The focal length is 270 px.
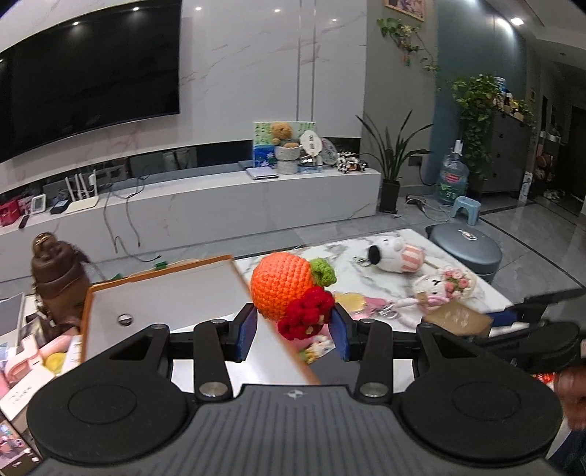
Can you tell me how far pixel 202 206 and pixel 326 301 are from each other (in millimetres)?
1306

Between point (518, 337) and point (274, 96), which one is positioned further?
point (274, 96)

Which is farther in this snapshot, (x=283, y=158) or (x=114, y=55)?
(x=283, y=158)

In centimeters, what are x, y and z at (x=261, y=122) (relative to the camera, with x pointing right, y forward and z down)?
(-19.2, 148.0, -72.1)

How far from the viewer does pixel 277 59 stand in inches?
51.87

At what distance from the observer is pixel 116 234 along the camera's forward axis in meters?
1.191

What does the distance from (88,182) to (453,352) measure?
5.444 feet

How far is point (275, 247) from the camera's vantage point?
4.659ft

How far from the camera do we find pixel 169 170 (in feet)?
4.699

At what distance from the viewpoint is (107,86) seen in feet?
3.116

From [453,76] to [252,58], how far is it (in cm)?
173.6

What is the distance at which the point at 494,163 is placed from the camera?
2.063 m

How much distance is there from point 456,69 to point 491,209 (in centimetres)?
134.7

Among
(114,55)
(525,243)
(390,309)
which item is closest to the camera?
(390,309)

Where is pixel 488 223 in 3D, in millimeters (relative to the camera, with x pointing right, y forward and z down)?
(1600, 1846, -185)

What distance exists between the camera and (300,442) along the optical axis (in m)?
0.042

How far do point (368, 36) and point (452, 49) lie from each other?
91.3 cm

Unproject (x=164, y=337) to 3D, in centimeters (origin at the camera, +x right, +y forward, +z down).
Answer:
(-4.5, 8.3, 3.2)

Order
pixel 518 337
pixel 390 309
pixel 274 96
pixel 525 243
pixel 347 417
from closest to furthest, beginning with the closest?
pixel 347 417 < pixel 518 337 < pixel 390 309 < pixel 274 96 < pixel 525 243

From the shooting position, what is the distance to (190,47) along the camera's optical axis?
1.106 m

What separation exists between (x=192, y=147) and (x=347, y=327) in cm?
157.2

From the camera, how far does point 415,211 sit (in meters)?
1.933

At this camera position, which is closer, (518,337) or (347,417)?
(347,417)
